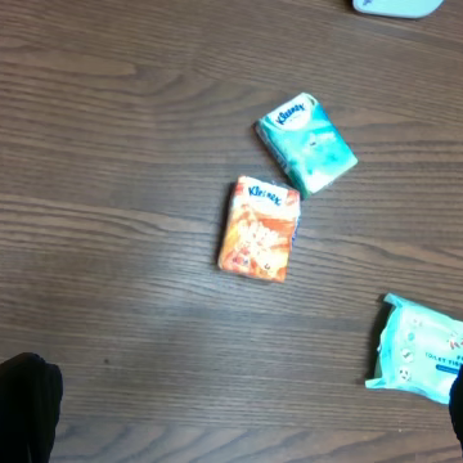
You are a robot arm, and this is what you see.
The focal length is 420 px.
Question: how wide the orange packet at pixel (264, 214) is in m? Round it. Return JSON.
Answer: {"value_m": 0.05}

Question: Depth reading at the teal packet at pixel (428, 342) in m? Round it. Return JSON.
Answer: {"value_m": 0.34}

Question: Give me the range from the camera to the orange packet at pixel (264, 214). Answer in m. Round it. Return JSON.
Answer: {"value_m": 0.32}

